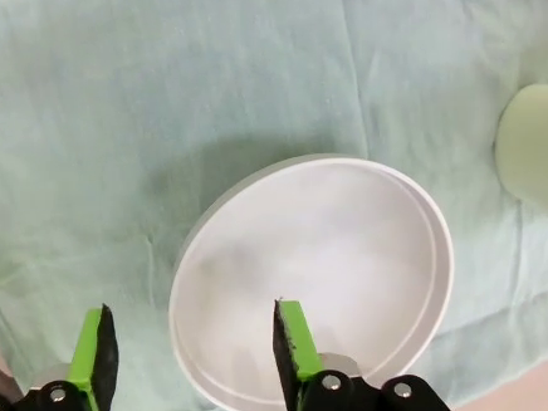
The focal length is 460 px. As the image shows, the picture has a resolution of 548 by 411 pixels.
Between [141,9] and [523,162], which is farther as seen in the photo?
[523,162]

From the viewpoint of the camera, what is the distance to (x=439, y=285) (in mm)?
181

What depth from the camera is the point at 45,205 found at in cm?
18.0

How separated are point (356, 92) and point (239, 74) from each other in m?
0.054

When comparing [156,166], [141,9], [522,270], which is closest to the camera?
[141,9]

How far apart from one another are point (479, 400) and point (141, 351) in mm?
256

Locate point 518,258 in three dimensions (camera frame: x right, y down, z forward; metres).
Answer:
(0.156, 0.033, 0.262)

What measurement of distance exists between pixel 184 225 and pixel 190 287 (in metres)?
0.040

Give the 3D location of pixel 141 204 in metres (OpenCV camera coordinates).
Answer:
(-0.057, 0.000, 0.191)

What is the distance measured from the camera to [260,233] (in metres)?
0.175

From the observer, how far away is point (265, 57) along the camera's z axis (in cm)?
18.6

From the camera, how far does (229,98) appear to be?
0.187 meters

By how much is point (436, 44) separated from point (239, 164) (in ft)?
0.368

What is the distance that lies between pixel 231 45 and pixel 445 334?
21.0 cm

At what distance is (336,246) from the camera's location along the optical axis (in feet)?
0.605

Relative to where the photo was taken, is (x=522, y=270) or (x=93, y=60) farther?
(x=522, y=270)

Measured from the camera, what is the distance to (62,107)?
0.559 ft

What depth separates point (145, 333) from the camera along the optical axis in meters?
0.212

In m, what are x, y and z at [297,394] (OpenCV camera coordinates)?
(0.007, 0.047, 0.108)

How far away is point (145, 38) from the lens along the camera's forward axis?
17.1 centimetres

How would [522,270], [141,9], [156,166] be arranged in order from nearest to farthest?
[141,9]
[156,166]
[522,270]

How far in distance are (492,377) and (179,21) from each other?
10.91 inches

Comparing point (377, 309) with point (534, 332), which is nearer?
point (377, 309)
